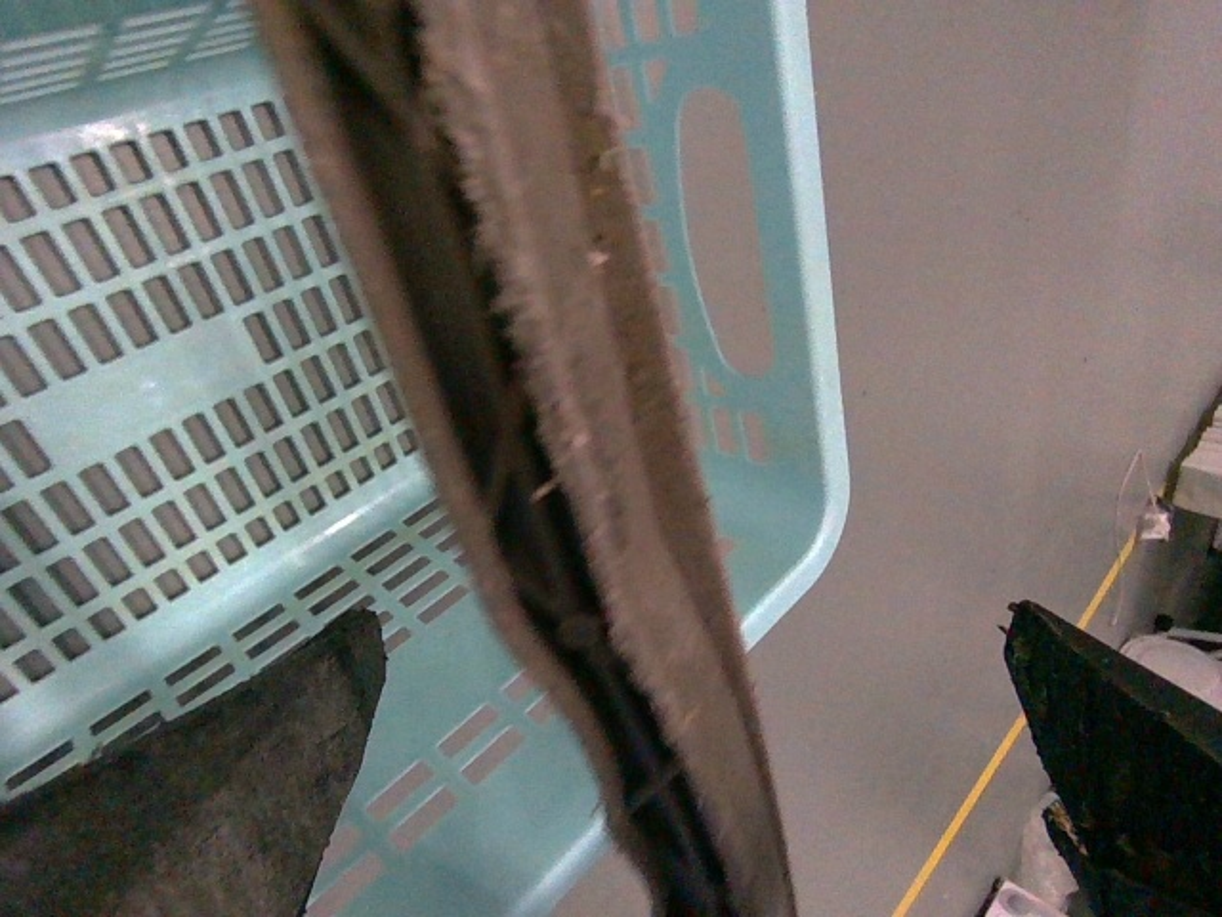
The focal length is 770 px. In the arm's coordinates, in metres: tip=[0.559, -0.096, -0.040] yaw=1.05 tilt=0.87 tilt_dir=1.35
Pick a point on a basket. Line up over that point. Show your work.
Basket: pixel (214, 476)
Where the gripper would land: (50, 363)
Error right in the picture ≈ 0.048 m
Error up in the picture ≈ -0.052 m
Picture right, in the arm's axes = (cos(yaw), sin(yaw)) = (cos(1.05), sin(1.05)) = (0.498, 0.867)
Picture up, in the arm's axes = (-sin(yaw), cos(yaw)) = (-0.867, 0.498)
Move = error right · picture right + error up · picture up = 0.048 · (0.498, 0.867) + (-0.052) · (-0.867, 0.498) = (0.069, 0.016) m
New position = tip + move = (0.559, -0.096) + (0.069, 0.016) = (0.628, -0.080) m
Distance to move = √(0.069² + 0.016²) = 0.071 m
Lined up already (within 0.02 m)? 0.071 ≥ 0.02, so no
